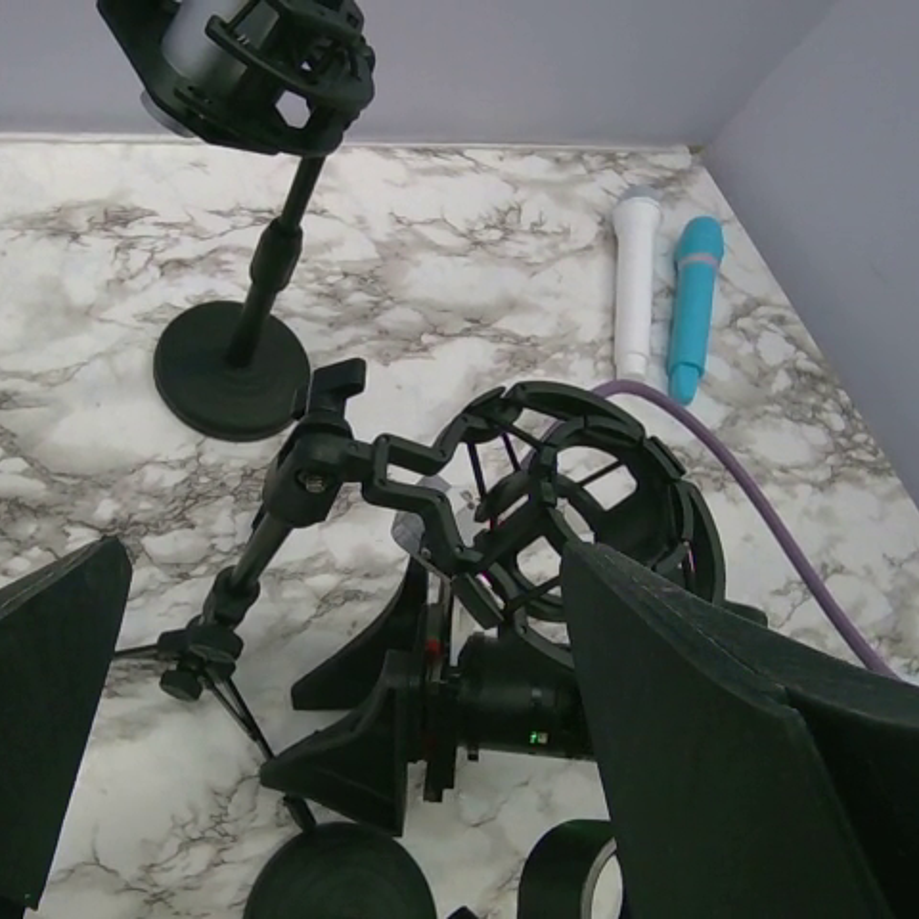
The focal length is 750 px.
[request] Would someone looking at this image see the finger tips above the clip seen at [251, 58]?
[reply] No.
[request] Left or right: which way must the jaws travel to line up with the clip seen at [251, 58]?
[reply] The clip seen at [251, 58]? left.
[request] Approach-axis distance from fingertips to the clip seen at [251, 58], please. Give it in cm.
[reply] 17.4 centimetres or so.
